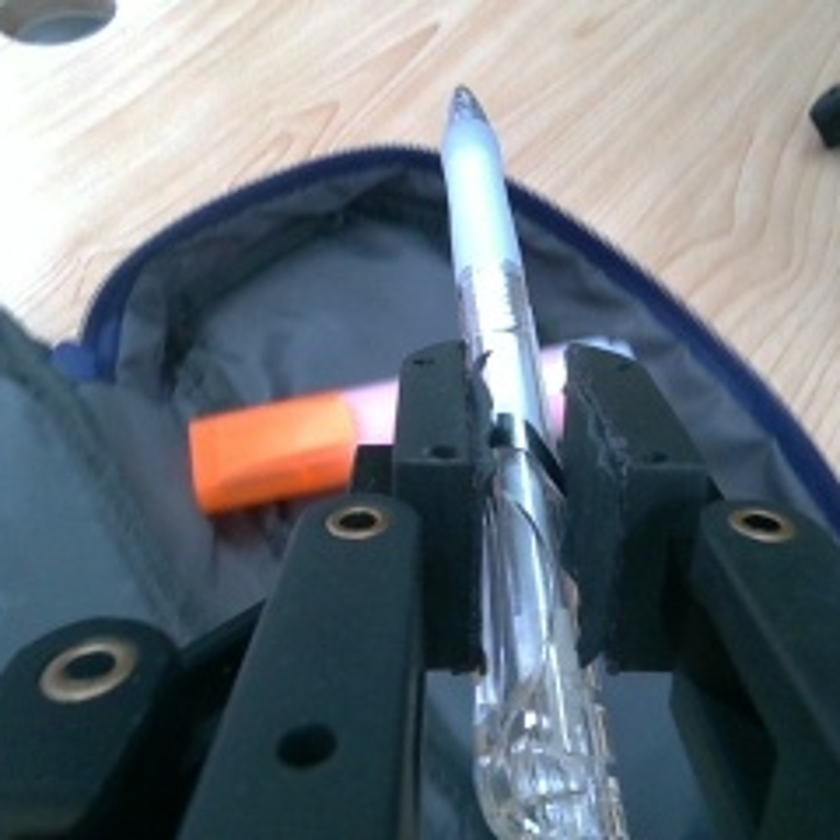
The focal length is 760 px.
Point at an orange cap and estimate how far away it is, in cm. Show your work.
Position in the image: (271, 449)
Edges: (193, 468), (354, 435)
Apparent size = sqrt((354 - 193)^2 + (468 - 435)^2) = 164 px
True size ≈ 4.0 cm
Distance from the camera = focal length * true size / apparent size = 760 * 4.0 / 164 = 18.5 cm
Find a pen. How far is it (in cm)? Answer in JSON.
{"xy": [544, 778], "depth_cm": 8.6}
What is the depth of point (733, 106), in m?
0.325
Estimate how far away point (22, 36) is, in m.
0.315
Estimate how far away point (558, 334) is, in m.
0.234
